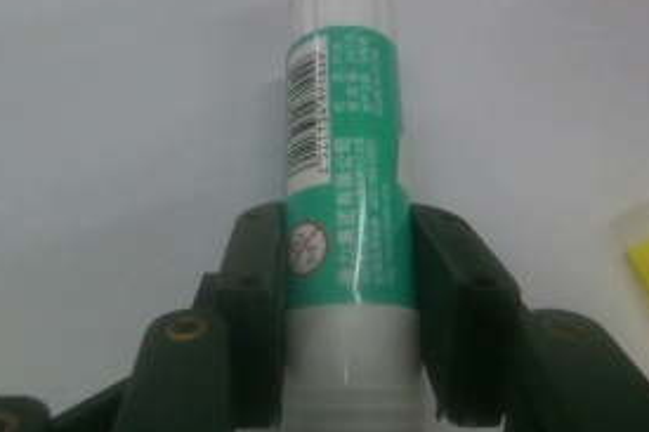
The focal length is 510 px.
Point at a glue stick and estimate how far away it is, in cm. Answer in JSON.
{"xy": [350, 426], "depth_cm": 7.8}
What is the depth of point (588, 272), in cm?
13.0
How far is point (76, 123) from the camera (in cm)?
12.7
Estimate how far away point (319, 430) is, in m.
0.08
